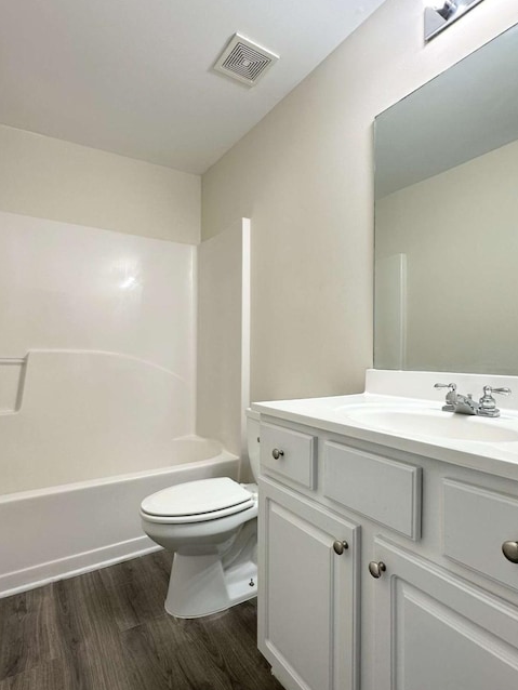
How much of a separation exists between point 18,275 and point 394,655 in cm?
251

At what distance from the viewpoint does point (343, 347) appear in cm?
162

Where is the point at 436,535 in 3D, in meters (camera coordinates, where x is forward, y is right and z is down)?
(0.67, 0.31, 0.33)

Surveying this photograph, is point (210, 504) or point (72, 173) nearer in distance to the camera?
point (210, 504)

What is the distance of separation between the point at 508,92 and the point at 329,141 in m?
0.75

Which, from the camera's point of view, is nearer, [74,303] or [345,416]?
[345,416]

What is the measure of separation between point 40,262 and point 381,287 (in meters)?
2.01

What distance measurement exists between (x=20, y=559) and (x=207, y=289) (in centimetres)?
180

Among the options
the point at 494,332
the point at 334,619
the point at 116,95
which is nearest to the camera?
the point at 334,619

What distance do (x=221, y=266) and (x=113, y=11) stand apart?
51.8 inches

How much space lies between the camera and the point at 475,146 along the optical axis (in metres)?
1.18

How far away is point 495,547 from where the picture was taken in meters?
0.57

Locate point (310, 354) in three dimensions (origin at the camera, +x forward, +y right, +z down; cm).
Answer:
(179, 24, 4)

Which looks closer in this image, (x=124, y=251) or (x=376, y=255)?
(x=376, y=255)

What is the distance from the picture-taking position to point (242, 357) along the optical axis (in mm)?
2271

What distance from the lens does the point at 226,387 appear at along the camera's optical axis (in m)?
2.45

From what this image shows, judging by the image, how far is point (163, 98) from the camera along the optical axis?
2.06 metres

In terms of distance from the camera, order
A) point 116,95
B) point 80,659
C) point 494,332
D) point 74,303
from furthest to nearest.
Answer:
point 74,303 > point 116,95 > point 80,659 > point 494,332

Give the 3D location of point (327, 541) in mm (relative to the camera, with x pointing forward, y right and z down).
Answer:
(919, 164, 467)

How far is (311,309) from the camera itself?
1.79 m

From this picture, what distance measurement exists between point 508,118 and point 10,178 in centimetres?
248

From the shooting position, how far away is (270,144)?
6.95ft

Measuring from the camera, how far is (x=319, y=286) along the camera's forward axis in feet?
5.74
